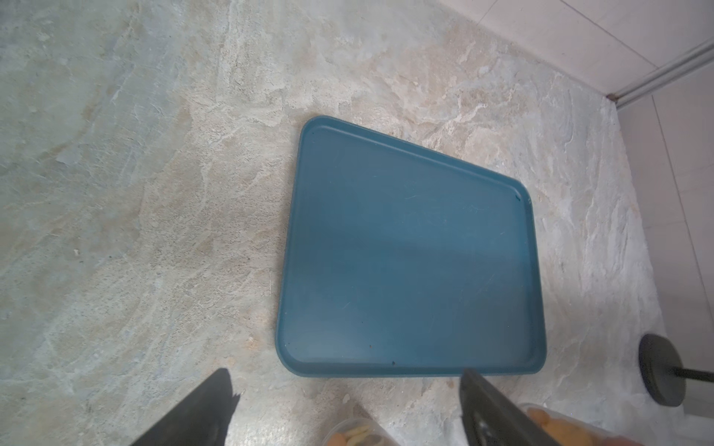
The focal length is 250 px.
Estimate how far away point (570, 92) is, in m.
0.53
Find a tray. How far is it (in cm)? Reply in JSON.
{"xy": [405, 251], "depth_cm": 30.2}
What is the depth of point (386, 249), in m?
0.29
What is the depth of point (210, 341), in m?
0.22
